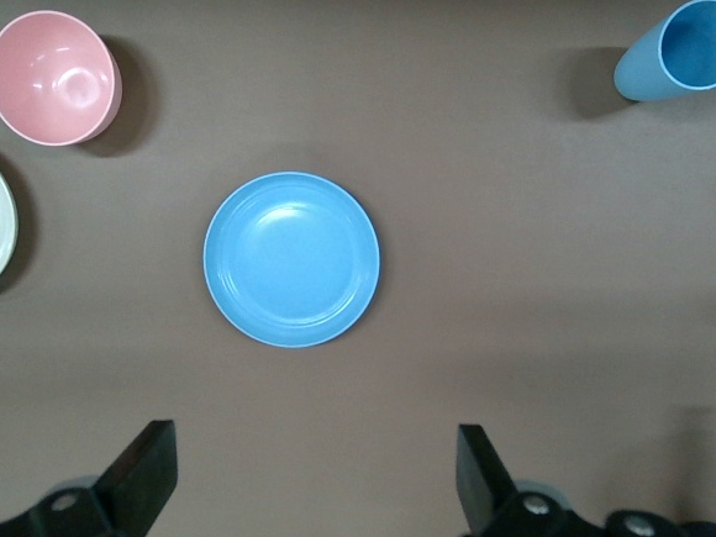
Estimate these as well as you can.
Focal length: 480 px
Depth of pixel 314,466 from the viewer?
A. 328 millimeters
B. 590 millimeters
B. 590 millimeters

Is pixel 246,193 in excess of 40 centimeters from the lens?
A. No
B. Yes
B. Yes

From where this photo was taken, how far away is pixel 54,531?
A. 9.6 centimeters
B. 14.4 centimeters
A. 9.6 centimeters

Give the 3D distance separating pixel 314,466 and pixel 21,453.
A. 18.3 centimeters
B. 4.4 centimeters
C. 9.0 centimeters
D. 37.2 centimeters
D. 37.2 centimeters

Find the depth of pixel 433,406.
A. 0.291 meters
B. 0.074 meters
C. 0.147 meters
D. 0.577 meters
D. 0.577 meters

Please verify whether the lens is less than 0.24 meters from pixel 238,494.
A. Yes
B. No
B. No

